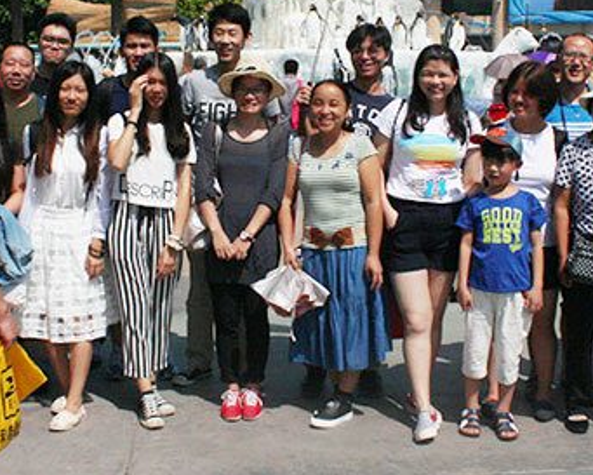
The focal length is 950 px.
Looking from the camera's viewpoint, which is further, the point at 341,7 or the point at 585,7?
the point at 585,7

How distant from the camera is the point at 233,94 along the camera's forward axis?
14.7 ft

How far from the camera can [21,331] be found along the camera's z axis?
4.43 m

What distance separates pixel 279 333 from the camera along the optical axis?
6096mm

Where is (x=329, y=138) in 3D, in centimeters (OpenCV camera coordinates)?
(15, -45, 432)

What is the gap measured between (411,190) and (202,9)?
52286 mm

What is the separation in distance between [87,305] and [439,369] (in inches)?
77.7

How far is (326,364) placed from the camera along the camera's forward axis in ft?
14.7

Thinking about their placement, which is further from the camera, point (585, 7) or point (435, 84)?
point (585, 7)

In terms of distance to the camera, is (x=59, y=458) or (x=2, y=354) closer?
(x=2, y=354)

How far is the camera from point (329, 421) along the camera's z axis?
4385 mm

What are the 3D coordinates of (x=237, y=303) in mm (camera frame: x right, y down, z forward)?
(-289, 321, 4714)

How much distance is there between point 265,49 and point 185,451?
47.9 feet

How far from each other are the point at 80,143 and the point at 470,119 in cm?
192

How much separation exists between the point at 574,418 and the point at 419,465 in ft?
2.71

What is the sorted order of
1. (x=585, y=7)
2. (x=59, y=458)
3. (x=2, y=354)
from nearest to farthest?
(x=2, y=354) → (x=59, y=458) → (x=585, y=7)

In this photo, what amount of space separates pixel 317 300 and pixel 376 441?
2.18 feet

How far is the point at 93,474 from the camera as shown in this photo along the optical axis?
3.92 metres

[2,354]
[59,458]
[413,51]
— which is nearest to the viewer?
[2,354]

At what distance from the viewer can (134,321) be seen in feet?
14.7

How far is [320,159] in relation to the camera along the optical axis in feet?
14.2

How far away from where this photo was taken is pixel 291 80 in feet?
29.3

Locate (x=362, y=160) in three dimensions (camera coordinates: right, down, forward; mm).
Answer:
(298, -346, 4271)
